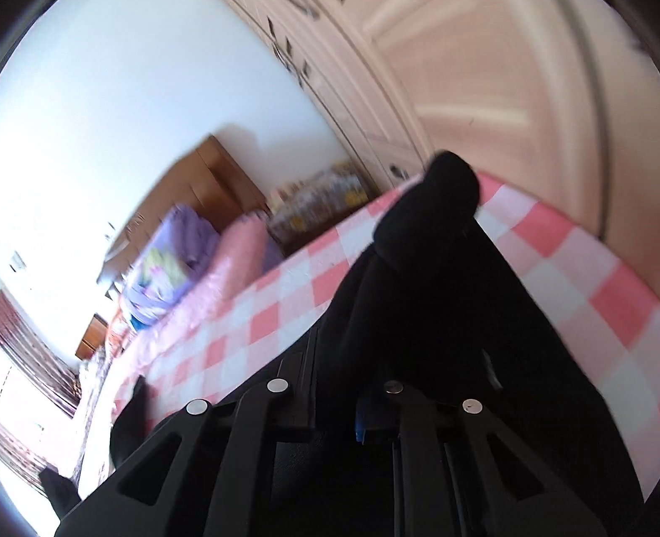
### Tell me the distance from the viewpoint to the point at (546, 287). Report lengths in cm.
14.6 centimetres.

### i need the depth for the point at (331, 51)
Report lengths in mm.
433 millimetres.

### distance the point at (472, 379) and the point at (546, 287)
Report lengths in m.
0.097 metres.

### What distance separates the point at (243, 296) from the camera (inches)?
17.0 inches.

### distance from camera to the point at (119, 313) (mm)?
1283 millimetres.

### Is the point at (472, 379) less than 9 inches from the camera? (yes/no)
Yes.

